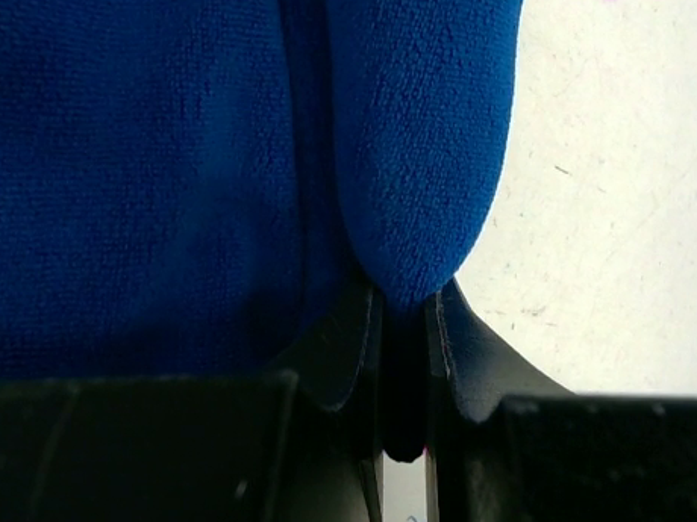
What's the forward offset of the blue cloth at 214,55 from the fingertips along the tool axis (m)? 0.022
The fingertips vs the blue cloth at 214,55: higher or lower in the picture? lower
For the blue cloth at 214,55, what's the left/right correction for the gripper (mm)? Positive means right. -40
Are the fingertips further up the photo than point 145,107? no
